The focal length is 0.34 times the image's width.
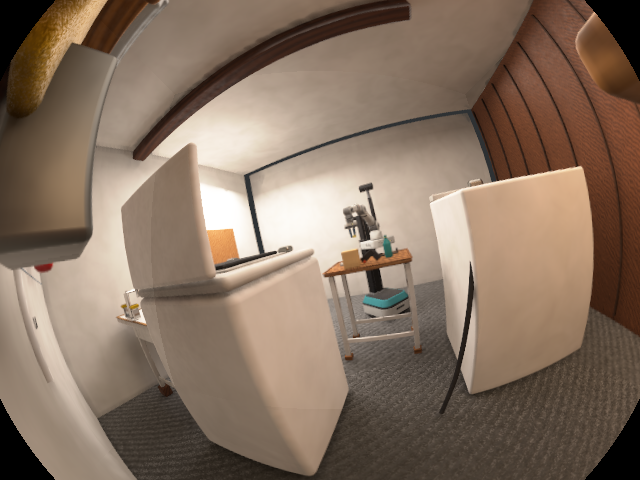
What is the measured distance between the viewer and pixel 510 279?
758 mm

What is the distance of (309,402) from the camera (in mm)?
784

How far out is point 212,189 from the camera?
10.152 feet

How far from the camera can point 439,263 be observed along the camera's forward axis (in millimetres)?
3159

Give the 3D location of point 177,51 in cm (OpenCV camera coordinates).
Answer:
(-102.0, -134.9, 86.6)

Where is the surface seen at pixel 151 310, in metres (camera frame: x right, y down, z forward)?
(-0.798, 0.334, 0.762)

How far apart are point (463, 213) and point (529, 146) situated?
1962mm

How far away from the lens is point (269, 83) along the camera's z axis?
1.631m

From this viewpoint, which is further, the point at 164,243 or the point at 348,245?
the point at 348,245

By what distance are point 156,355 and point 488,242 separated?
9.787 ft

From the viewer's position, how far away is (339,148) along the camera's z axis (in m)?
3.520

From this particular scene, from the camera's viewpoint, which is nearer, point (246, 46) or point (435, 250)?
point (246, 46)

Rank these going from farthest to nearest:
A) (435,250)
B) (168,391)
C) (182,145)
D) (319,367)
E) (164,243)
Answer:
1. (435,250)
2. (182,145)
3. (168,391)
4. (319,367)
5. (164,243)

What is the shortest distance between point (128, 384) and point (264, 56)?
3.157 metres

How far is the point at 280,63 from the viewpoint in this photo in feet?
4.564

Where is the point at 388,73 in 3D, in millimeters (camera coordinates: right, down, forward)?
(727, -1766, 1725)

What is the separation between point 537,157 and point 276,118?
3.083 m

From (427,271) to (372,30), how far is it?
335.3cm

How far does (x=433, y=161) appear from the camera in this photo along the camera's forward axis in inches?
119.46

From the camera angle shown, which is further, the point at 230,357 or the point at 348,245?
the point at 348,245

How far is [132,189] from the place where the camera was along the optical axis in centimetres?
176.2

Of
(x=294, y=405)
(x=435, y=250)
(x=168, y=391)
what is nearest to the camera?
(x=294, y=405)

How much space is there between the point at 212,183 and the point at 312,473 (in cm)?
366.2
